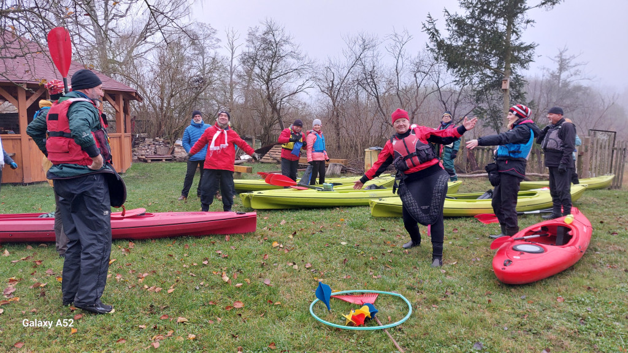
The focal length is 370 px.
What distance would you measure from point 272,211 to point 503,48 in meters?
10.8

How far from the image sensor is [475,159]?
12992mm

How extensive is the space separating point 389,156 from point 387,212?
2056mm

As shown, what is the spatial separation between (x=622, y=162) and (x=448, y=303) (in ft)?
33.1

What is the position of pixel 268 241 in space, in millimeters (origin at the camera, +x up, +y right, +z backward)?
(-864, -602, -4938)

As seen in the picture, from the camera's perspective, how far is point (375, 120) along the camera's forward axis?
14.7m

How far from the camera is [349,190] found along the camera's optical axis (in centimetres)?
751

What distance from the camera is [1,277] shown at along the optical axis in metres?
3.62

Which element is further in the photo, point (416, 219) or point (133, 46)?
point (133, 46)

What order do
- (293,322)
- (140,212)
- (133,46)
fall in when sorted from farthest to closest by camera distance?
(133,46), (140,212), (293,322)

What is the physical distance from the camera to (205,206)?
5949mm

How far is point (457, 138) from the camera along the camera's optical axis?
157 inches

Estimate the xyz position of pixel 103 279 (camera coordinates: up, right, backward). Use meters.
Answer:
(-0.84, -1.70, -2.99)

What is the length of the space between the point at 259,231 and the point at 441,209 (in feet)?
8.58

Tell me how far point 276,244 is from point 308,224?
119 cm

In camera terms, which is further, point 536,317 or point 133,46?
point 133,46

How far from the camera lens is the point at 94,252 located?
2898 mm

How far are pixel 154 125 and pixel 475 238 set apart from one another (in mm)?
18008

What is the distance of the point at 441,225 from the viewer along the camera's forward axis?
4117 mm

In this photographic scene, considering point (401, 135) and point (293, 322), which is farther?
point (401, 135)

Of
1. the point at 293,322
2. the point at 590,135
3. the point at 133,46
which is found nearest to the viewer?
the point at 293,322

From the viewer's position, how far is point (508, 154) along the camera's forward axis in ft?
15.1

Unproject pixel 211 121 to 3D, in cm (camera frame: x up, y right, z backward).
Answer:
(318, -588, -2117)
